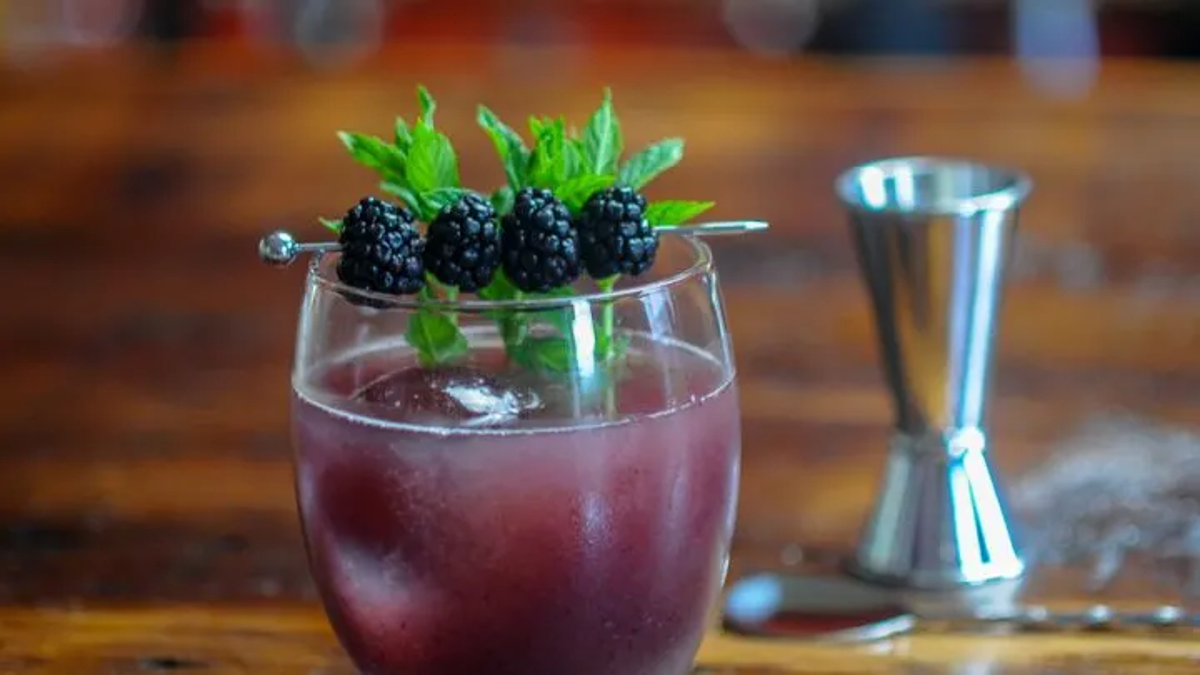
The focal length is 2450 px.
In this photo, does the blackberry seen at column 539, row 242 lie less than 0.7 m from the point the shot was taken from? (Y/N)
Y
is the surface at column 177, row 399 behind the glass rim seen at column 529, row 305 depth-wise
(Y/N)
Y
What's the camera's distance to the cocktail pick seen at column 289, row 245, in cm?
51.1
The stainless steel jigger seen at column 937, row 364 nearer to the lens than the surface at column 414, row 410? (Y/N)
N
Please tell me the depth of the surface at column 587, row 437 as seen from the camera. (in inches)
19.7
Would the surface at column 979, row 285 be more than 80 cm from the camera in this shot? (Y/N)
N
